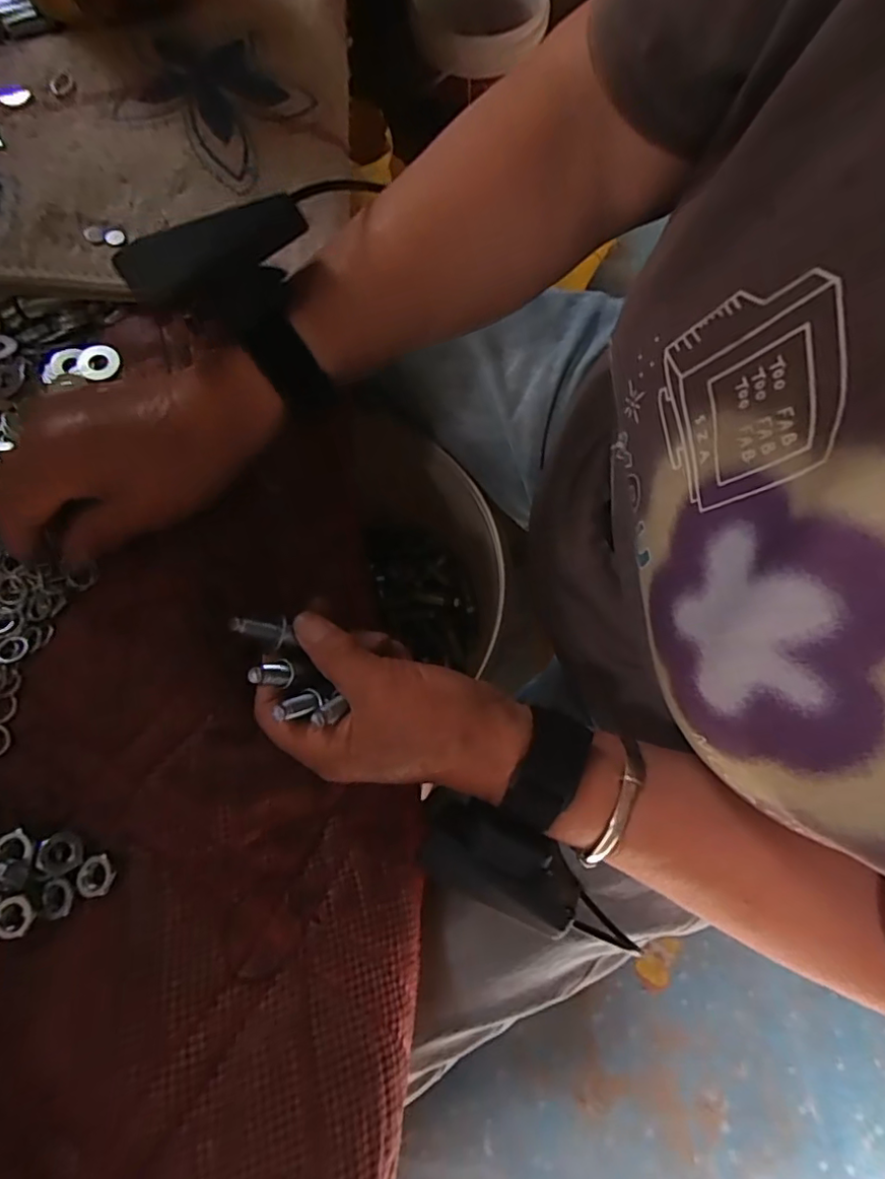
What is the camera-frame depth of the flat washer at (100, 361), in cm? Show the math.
Edge pixels: (75, 363), (121, 363)
True size parallel to the image plane ≈ 2.5 cm
Apparent size = 121 − 75 = 46 px
Focal length ≈ 570 px
Depth = focal length × true size / apparent size = 570 × 2.5 / 46 = 31.0 cm
